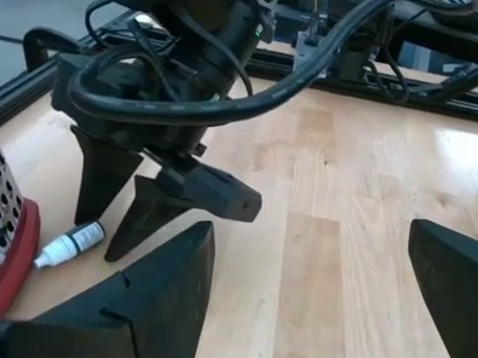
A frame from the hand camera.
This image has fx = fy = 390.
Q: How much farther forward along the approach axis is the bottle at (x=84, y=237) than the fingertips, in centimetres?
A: roughly 15 centimetres
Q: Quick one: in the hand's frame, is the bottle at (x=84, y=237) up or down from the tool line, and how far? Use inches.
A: 4 inches down
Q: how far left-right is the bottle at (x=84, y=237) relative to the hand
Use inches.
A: 6 inches left
